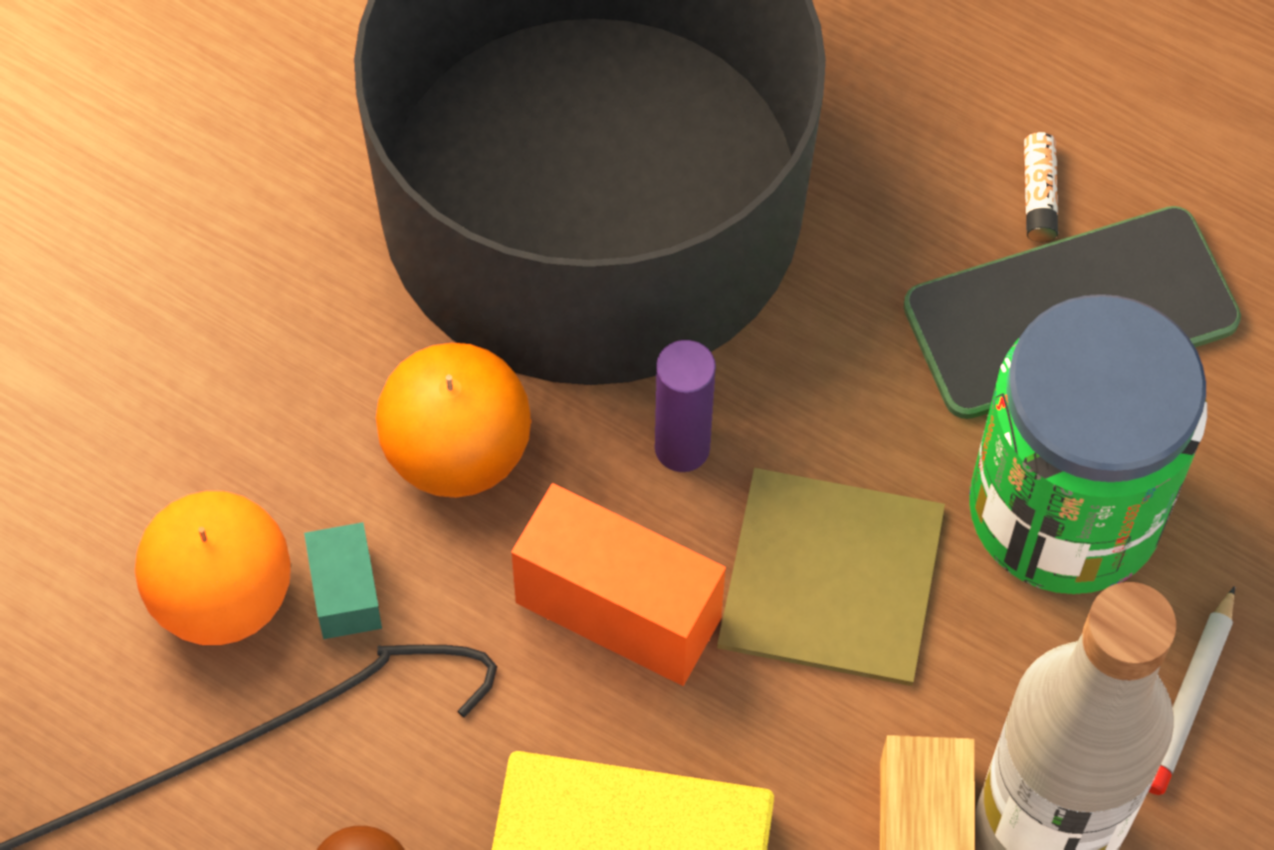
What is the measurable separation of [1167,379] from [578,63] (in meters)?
0.35

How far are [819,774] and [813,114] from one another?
0.28 meters

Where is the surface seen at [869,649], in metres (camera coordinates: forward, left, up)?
(1.267, -0.099, -0.095)

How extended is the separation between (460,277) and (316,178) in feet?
0.45

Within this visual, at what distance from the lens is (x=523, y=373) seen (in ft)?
4.35

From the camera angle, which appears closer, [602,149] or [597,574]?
[597,574]

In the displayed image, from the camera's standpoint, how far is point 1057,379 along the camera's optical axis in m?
1.19

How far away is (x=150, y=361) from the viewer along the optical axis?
1.33 meters

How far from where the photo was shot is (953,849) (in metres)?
1.20

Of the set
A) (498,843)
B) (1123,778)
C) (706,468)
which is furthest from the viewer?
(706,468)

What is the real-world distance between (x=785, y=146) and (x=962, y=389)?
14.8 cm

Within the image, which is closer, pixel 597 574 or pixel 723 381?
pixel 597 574

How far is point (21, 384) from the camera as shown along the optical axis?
1325mm

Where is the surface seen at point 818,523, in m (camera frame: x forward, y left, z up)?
(1.293, -0.079, -0.042)

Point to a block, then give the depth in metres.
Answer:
[342, 580], 1.258 metres

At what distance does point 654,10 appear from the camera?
139.2 cm

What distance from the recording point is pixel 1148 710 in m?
1.08

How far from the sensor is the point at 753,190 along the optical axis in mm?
1366
